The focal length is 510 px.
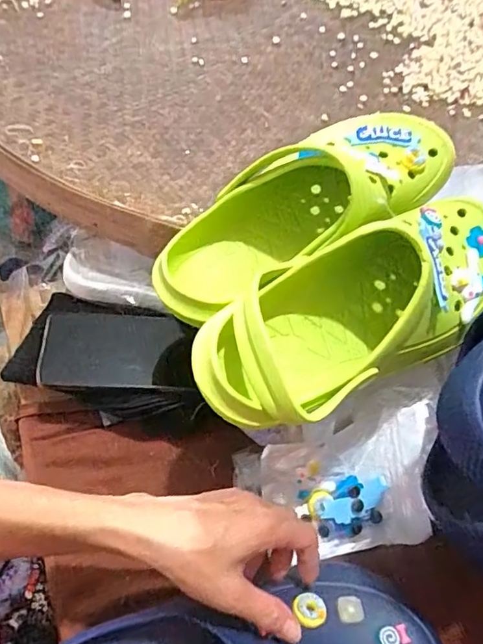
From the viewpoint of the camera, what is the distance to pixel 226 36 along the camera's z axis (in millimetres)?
821

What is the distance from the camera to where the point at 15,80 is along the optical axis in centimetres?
75.1

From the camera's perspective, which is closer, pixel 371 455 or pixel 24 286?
pixel 371 455

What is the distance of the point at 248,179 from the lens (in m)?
0.414

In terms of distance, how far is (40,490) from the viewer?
33.1 centimetres

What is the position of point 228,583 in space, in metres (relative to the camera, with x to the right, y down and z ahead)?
(-0.008, 0.163, 0.317)

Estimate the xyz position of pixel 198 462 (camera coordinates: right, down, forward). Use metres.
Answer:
(-0.041, 0.134, 0.488)

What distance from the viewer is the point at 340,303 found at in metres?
0.416

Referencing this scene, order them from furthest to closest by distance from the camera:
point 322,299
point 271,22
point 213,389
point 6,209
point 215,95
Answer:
1. point 6,209
2. point 271,22
3. point 215,95
4. point 322,299
5. point 213,389

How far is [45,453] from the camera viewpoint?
481mm

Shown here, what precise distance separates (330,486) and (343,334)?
0.140 metres

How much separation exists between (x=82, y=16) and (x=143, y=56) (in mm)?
187

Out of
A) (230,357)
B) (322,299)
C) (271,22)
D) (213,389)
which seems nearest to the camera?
(213,389)

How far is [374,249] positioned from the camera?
44.6 centimetres

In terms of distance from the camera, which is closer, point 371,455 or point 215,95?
point 371,455

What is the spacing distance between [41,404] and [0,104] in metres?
0.469

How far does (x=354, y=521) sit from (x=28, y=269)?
457mm

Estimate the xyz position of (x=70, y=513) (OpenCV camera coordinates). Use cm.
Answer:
(-10.7, 12.0, 31.8)

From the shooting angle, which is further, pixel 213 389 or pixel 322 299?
pixel 322 299

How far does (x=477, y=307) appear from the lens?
1.342ft

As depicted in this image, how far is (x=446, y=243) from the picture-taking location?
0.417 meters

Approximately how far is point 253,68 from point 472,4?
0.431 metres

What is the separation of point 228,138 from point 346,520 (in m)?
0.507
